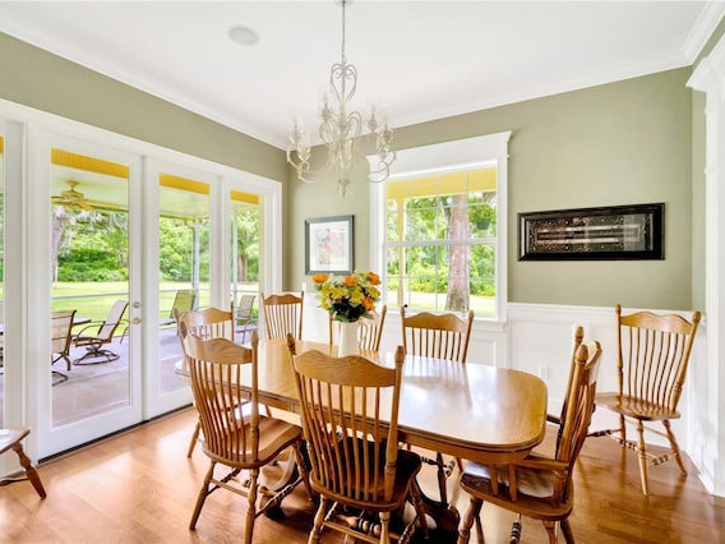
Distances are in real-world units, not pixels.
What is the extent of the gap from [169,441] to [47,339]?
111 cm

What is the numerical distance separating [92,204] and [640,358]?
4.34 m

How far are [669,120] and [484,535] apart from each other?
3.05 meters

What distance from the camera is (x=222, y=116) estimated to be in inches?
143

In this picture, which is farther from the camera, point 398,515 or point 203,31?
point 203,31

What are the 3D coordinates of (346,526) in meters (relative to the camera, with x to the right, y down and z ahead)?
(-0.07, 1.13, 1.61)

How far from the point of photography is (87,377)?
2792mm

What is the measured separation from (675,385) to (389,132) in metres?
2.42

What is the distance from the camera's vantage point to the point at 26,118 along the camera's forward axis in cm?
234

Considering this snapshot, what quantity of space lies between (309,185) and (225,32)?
2104 mm

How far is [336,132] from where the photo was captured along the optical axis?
2170 millimetres

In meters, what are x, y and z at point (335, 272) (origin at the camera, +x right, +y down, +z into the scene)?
(-0.31, 0.01, 4.18)

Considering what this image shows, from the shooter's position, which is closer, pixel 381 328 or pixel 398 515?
pixel 398 515

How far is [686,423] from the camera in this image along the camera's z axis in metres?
2.59

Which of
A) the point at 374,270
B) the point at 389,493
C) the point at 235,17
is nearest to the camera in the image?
the point at 389,493

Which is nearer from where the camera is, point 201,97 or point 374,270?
point 201,97

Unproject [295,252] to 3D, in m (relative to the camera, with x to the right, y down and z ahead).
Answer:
(-0.83, -0.25, 4.51)

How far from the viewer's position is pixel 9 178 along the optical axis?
2.32 m

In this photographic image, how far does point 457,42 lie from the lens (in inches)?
97.1

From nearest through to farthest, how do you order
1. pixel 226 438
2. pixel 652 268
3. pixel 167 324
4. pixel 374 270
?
1. pixel 226 438
2. pixel 652 268
3. pixel 167 324
4. pixel 374 270

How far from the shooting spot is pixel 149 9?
2187 millimetres

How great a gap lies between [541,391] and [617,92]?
2.52m

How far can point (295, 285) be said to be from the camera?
451 cm
